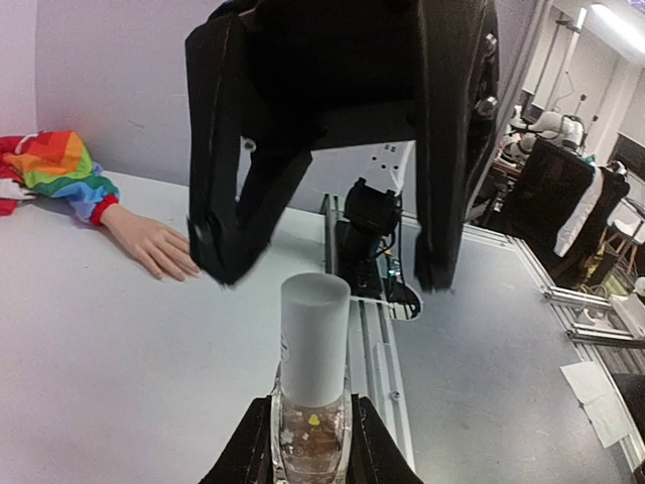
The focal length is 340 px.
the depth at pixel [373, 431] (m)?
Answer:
0.071 metres
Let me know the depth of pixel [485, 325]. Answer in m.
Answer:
0.534 metres
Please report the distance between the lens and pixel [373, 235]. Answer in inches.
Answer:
21.7 inches
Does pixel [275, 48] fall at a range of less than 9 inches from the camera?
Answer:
yes
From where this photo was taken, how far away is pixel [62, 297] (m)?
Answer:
0.382 metres
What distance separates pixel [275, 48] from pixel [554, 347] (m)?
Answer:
0.682 metres
